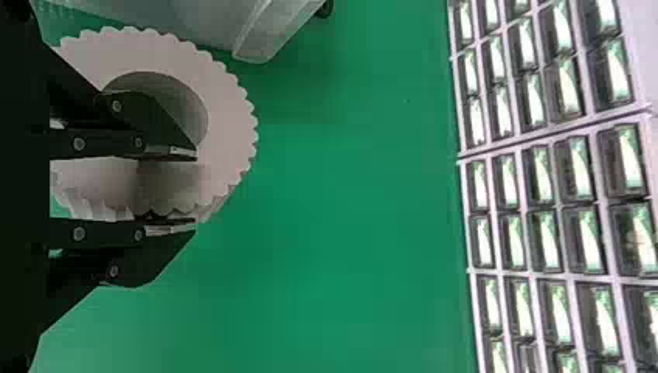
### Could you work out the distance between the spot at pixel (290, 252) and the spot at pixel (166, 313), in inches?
My estimate is 4.9 inches.

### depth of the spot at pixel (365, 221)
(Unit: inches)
Its depth is about 16.0 inches.

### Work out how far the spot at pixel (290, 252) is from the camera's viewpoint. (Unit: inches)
It's roughly 13.7 inches from the lens.

